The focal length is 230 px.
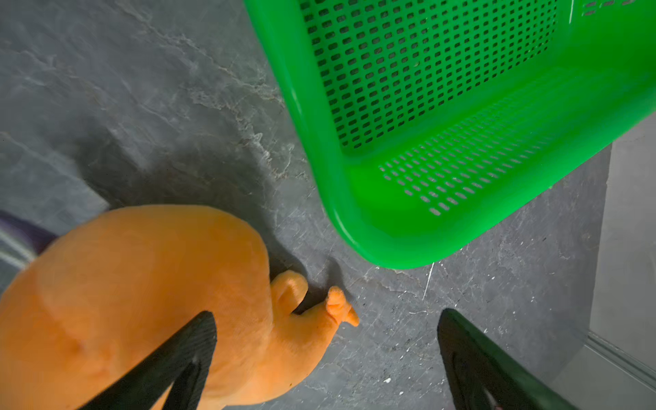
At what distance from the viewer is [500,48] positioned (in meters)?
0.225

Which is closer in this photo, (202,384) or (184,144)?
(202,384)

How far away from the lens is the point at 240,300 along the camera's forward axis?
0.122 metres

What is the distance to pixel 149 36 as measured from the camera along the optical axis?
131 millimetres

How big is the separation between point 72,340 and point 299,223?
0.461 feet

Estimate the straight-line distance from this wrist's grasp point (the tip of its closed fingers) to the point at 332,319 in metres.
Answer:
0.140

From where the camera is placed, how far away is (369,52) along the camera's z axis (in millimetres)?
179

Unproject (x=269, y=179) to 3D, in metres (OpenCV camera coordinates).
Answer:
(-0.046, -0.013, 0.181)

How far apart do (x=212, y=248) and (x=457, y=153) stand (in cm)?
18.7

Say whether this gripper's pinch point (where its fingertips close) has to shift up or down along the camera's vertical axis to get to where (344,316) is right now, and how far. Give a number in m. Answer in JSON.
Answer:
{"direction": "down", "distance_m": 0.063}

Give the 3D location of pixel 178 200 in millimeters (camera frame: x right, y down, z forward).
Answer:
(-105, 3, 161)

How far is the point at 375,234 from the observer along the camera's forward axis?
116mm

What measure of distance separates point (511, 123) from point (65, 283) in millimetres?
295

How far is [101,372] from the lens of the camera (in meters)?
0.084

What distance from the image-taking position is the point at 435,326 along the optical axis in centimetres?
33.5

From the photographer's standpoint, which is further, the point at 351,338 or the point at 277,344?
the point at 351,338

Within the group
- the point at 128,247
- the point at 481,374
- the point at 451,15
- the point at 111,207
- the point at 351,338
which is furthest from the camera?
the point at 351,338

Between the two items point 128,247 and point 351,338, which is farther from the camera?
point 351,338

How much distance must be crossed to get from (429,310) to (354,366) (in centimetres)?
12.4

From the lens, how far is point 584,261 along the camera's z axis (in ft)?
1.611

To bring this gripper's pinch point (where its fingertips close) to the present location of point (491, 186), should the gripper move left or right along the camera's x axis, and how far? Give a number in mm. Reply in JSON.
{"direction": "right", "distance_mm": 110}

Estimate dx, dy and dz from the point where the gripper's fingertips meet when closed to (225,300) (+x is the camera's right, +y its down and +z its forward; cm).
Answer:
(-5.1, -0.2, 2.2)

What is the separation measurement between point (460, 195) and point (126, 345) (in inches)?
7.36

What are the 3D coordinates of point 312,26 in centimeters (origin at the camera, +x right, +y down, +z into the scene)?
(-1.0, -11.2, 16.1)

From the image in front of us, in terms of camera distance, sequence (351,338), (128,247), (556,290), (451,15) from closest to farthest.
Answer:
(128,247)
(451,15)
(351,338)
(556,290)

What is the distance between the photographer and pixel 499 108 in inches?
8.66

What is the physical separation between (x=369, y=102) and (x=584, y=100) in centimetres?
18.8
